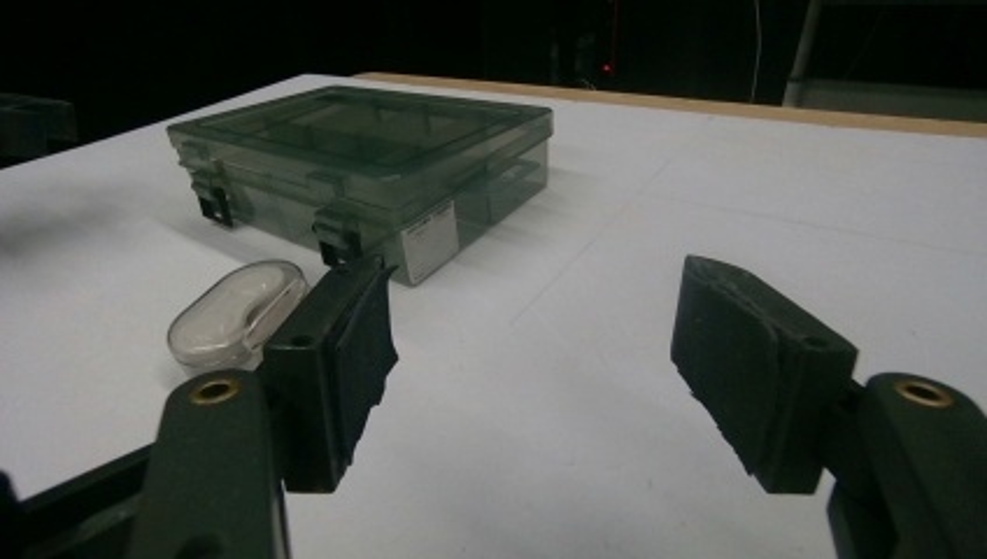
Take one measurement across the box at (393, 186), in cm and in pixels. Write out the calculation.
Physical size ~ 20.5 cm
Edge pixels: (186, 166), (526, 200)
Size in pixels = sqrt((526 - 186)**2 + (200 - 166)**2) = 342 px
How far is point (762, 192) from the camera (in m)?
0.283
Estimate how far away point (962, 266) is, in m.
0.214
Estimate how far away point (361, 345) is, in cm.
8.4
